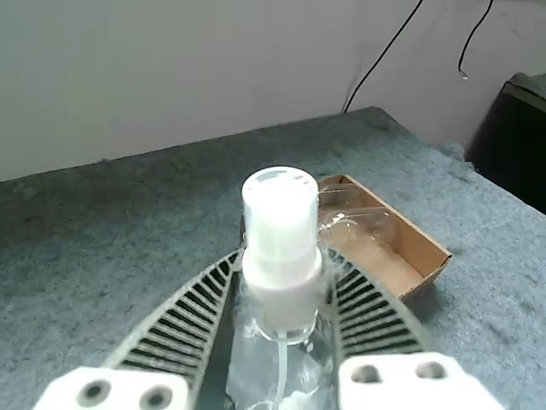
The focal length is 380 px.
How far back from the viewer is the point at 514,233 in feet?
1.646

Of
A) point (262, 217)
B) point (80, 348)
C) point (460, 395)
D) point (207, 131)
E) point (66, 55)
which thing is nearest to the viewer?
point (460, 395)

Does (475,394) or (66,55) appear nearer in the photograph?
(475,394)

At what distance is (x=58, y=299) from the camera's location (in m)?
0.324

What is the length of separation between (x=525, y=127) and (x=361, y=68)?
2.154 feet

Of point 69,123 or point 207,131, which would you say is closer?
point 69,123

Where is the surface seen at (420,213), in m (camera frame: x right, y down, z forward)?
(0.191, 0.011, 0.501)

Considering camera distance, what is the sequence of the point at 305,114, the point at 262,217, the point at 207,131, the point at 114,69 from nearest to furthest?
the point at 262,217, the point at 114,69, the point at 207,131, the point at 305,114

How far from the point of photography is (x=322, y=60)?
59.0cm

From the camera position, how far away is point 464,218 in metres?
0.509

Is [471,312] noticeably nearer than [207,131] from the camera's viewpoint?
Yes

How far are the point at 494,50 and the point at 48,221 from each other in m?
0.964

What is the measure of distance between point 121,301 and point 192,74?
0.930 feet

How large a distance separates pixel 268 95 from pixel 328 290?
1.614ft

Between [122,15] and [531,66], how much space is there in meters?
1.123

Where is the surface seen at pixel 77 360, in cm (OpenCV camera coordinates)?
(-14.6, 11.5, 28.8)

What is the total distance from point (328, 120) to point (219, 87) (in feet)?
0.739

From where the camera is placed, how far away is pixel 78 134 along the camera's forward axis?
436mm

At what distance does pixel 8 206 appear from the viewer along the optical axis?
39.2 centimetres

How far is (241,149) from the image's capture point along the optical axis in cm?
54.5

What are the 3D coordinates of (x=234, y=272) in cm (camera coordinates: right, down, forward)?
(-1.3, 2.2, 12.3)

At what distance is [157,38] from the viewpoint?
0.424m

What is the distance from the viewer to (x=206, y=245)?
0.398 metres
